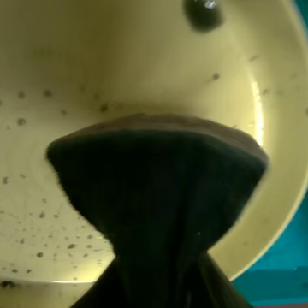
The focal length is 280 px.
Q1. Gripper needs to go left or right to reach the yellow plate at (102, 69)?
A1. Confirmed: left.

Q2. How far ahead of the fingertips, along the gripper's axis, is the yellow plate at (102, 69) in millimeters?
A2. It's 26 mm.

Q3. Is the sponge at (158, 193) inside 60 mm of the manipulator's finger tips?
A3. yep

